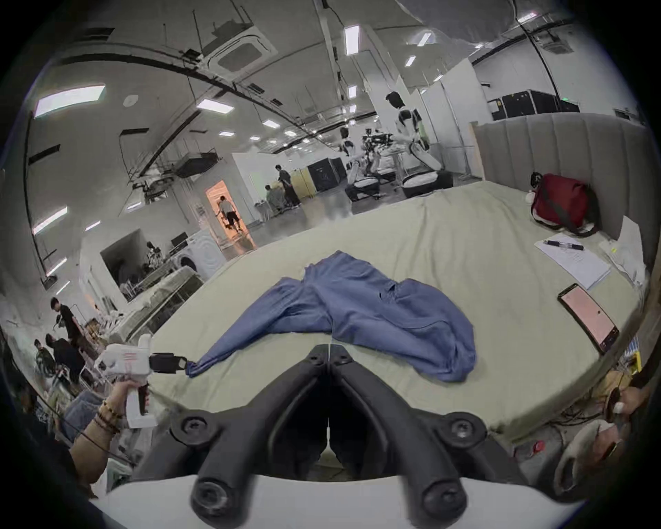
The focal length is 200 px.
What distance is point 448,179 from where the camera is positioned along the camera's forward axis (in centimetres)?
205.9

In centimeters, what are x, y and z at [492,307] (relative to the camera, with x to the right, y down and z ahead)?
(29.8, 7.8, 27.4)

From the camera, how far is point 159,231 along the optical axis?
5.190 metres

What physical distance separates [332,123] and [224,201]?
5.355m

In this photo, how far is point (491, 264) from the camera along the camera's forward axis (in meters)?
0.357

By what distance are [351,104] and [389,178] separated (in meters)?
4.560

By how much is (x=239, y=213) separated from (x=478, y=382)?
8034mm

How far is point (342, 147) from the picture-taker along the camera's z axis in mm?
3405

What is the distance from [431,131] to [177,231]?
8695mm

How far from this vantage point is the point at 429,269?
0.443 metres

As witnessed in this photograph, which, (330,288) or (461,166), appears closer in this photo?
(330,288)

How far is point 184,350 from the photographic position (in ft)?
1.723

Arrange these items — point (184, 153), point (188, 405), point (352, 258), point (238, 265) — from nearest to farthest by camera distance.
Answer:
point (188, 405), point (352, 258), point (238, 265), point (184, 153)

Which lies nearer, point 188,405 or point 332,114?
point 188,405

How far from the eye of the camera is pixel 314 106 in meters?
6.264

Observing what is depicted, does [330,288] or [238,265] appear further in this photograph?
[238,265]

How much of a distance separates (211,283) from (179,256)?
2.027 meters

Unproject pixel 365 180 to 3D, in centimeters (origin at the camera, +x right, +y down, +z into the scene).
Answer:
(69.4, -170.3, 366.4)

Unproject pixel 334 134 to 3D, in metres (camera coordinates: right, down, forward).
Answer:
(0.154, -5.281, 6.770)

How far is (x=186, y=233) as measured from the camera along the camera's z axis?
6.437 meters

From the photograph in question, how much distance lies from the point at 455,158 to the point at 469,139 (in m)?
0.730

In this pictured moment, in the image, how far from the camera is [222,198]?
6671mm

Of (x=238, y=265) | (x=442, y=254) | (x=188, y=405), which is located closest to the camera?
(x=188, y=405)
